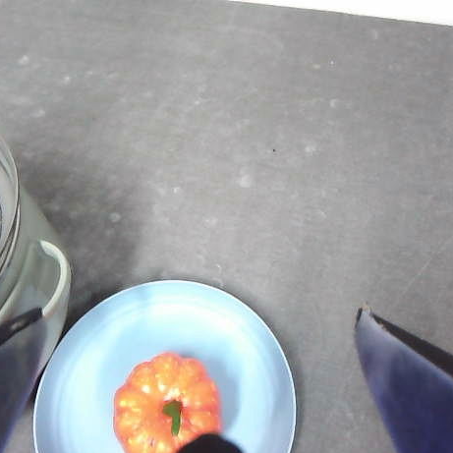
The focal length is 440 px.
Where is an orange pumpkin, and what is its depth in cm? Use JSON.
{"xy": [167, 403], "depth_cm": 30.6}
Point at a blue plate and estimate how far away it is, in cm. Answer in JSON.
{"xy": [187, 318], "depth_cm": 39.6}
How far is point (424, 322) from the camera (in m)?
0.392
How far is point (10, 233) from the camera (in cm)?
29.3
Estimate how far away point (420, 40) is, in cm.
60.1
